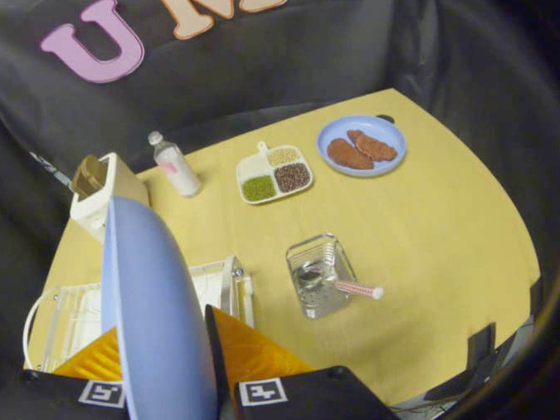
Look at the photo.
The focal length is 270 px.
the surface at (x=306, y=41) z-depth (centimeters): 65
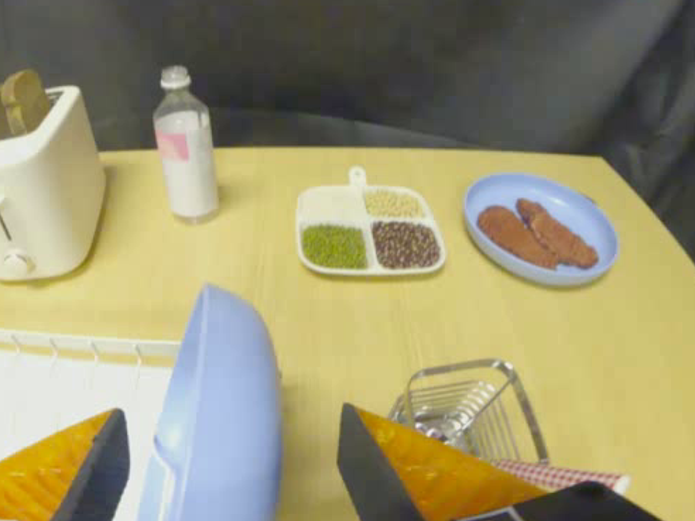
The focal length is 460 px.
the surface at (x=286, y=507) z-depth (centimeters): 28
